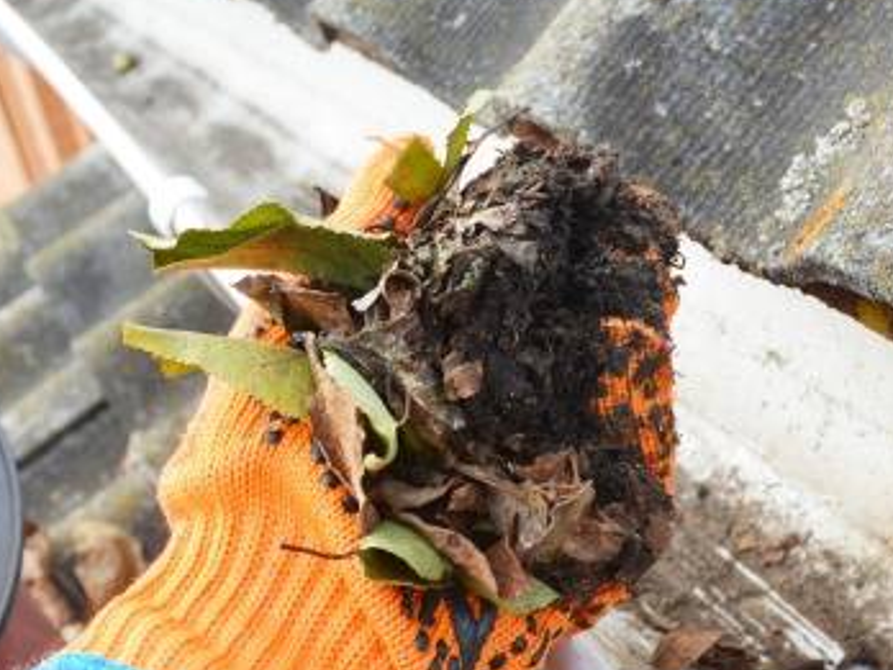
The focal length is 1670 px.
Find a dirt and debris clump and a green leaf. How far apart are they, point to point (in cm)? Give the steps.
Dirt and debris clump: at (537, 358), depth ≈ 38.8 cm
Green leaf: at (275, 250), depth ≈ 41.2 cm
Offset in the image plane ≈ 6.8 cm
Depth offset = 41.2 − 38.8 = 2.4 cm
Distance = √(offset in the image plane² + depth offset²) = √(6.8² + 2.4²) = 7.2 cm
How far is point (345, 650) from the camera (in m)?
0.40
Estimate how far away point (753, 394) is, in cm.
52.6
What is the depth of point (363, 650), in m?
0.40
